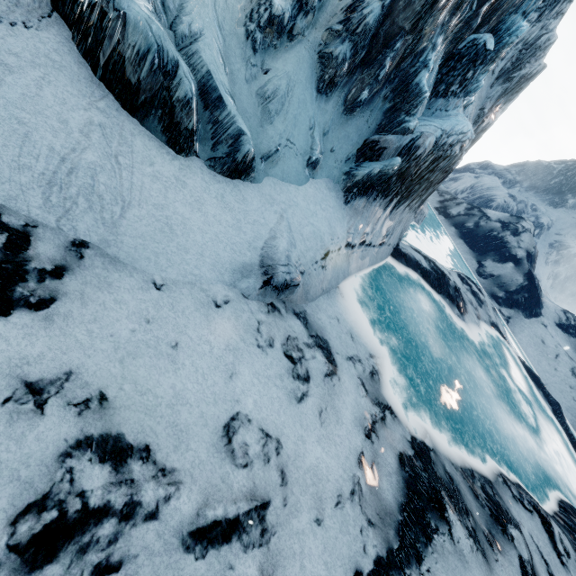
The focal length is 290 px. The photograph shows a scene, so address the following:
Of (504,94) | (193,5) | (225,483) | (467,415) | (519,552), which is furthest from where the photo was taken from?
(504,94)

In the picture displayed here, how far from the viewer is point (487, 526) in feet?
27.5

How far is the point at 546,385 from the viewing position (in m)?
25.1

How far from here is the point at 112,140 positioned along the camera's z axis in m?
5.34

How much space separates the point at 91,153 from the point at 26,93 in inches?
44.5

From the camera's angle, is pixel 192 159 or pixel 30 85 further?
pixel 192 159

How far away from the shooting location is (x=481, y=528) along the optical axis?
8.13 metres

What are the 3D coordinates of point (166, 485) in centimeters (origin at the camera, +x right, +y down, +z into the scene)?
(-165, 268, 390)

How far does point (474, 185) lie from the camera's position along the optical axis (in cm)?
6050

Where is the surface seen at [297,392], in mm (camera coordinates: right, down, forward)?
(206, 2287, 6281)

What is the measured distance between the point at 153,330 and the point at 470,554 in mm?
8768

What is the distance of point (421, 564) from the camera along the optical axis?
5832mm

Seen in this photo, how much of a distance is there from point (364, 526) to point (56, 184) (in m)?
8.35

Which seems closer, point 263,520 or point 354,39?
point 263,520

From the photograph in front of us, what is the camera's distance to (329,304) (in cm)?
958

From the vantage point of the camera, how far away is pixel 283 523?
4758 mm

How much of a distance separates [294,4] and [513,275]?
33485 mm

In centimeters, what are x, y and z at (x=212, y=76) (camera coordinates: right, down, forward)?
(-160, -449, 612)

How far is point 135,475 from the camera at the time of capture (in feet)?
12.2

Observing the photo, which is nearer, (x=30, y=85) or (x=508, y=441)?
(x=30, y=85)

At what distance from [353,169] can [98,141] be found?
25.0 ft

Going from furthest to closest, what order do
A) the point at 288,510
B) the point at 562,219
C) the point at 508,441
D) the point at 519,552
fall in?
the point at 562,219 > the point at 508,441 > the point at 519,552 > the point at 288,510

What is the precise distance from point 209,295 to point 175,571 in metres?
4.17
